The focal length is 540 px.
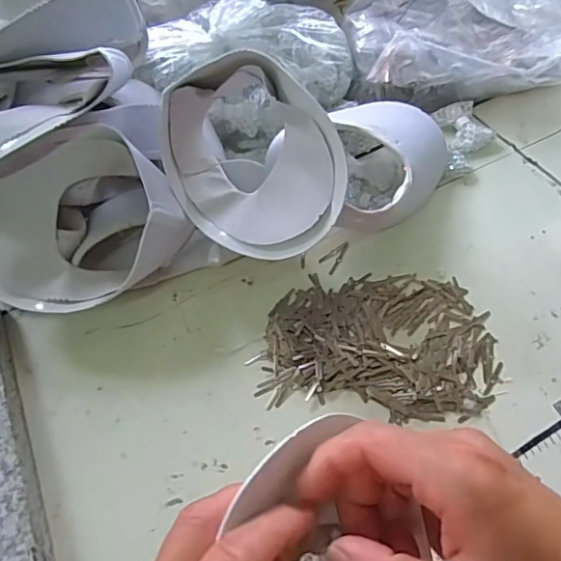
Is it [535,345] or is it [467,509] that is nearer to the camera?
[467,509]

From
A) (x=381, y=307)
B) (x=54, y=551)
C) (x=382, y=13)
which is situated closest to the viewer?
(x=54, y=551)

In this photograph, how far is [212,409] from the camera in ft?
1.235

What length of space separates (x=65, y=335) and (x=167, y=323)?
77 mm

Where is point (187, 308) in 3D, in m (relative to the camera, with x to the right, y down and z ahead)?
(-0.070, 0.020, 0.416)

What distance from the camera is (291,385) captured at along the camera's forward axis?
14.77 inches

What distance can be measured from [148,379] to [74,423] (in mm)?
54

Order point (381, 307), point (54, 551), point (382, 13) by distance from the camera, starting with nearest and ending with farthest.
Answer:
point (54, 551) → point (381, 307) → point (382, 13)

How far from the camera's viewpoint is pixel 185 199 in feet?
1.285

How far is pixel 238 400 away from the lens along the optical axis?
37.7 cm

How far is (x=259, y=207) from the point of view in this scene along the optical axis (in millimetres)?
369

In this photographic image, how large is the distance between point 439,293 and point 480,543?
21.4 centimetres

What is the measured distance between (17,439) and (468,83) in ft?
1.444

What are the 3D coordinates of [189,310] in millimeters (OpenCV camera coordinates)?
(-68, 21, 416)

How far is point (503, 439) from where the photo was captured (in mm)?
343

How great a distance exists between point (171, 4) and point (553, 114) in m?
0.376

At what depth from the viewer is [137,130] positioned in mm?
403

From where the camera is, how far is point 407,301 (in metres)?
0.396

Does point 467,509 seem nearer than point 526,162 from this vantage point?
Yes

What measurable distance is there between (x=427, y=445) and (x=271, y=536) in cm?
7.0

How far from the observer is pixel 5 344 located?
41.3 centimetres

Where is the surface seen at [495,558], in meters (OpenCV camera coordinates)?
(0.076, 0.097, 0.201)

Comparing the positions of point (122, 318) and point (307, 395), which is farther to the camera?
point (122, 318)
